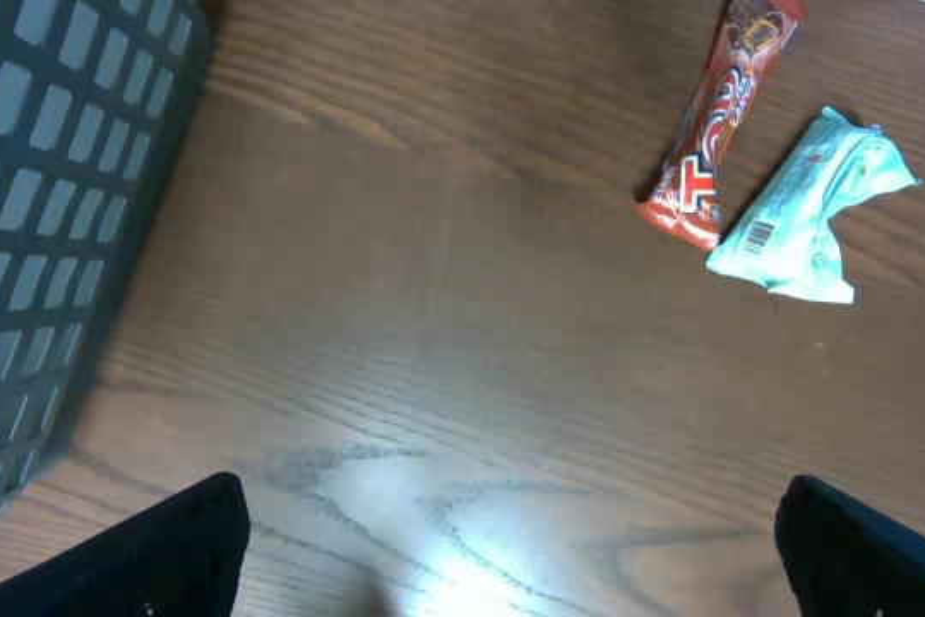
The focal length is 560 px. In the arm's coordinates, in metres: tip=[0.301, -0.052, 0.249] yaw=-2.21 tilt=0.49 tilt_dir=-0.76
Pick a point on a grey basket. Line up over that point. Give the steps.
Grey basket: pixel (83, 69)
Where the gripper would land: (485, 372)
Gap right in the image ≈ -0.177 m
Gap up in the image ≈ 0.140 m
Image right, in the arm's axes = (cos(yaw), sin(yaw)) = (cos(-2.21), sin(-2.21)) = (-0.597, -0.803)
Image up, in the arm's axes = (-sin(yaw), cos(yaw)) = (0.803, -0.597)
Move = gap right · image right + gap up · image up = -0.177 · (-0.597, -0.803) + 0.140 · (0.803, -0.597) = (0.218, 0.059) m
Target = tip + move = (0.301, -0.052) + (0.218, 0.059) = (0.519, 0.007) m
Length of the move = √(0.218² + 0.059²) = 0.226 m
Lined up already (within 0.02 m)? 0.226 ≥ 0.02, so no
